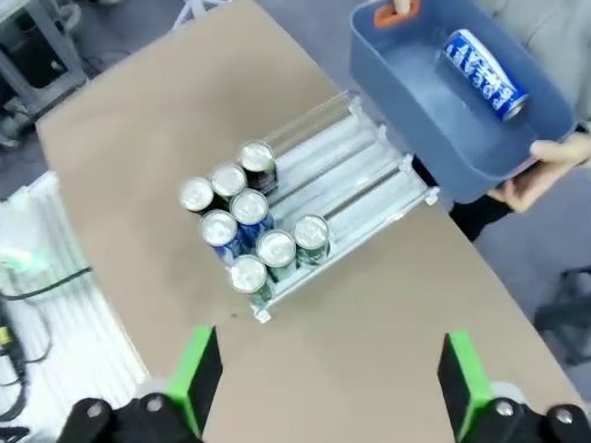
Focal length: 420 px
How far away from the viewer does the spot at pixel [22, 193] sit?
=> 0.899 meters
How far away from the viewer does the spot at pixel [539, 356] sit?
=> 0.618 meters
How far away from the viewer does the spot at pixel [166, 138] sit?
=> 0.785 meters
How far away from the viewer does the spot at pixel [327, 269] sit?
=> 0.691 meters
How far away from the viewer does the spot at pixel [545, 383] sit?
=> 0.602 meters
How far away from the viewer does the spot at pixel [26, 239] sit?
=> 0.826 meters
